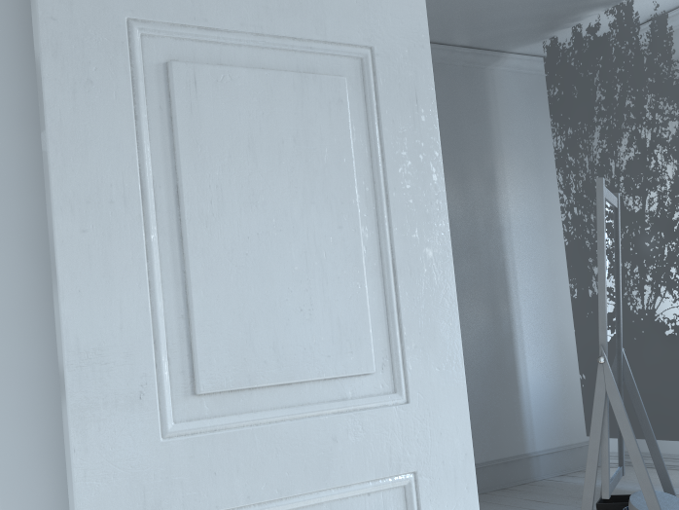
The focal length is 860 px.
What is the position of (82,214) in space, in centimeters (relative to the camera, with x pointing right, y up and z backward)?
(-35, 5, -120)

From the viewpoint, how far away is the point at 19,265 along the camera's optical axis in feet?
4.01

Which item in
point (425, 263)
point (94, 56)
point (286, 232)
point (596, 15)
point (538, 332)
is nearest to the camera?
point (94, 56)

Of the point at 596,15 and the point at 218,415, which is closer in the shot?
the point at 218,415

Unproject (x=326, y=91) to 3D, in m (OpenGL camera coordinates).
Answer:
(-0.02, 0.27, -1.42)

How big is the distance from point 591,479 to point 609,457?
0.10 metres

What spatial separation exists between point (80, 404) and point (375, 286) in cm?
51

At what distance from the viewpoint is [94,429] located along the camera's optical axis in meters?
1.16

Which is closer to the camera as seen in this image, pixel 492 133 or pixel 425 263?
pixel 425 263

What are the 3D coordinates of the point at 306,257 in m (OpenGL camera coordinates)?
(-0.05, 0.00, -1.36)

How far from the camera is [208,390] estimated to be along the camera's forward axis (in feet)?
4.10

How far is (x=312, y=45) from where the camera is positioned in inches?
56.0

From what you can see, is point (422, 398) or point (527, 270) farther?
point (527, 270)

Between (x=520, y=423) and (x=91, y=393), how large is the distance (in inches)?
184

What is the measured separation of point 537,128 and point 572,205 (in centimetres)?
77

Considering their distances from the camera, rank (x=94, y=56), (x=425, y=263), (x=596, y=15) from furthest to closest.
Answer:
(x=596, y=15) > (x=425, y=263) > (x=94, y=56)

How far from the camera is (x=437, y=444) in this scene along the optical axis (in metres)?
1.43

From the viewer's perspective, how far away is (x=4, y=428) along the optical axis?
1179 millimetres

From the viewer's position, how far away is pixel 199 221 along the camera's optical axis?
4.21 feet

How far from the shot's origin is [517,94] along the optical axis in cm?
587

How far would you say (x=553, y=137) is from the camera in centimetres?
598

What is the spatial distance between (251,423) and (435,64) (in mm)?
4573

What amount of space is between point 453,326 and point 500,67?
4.61 m
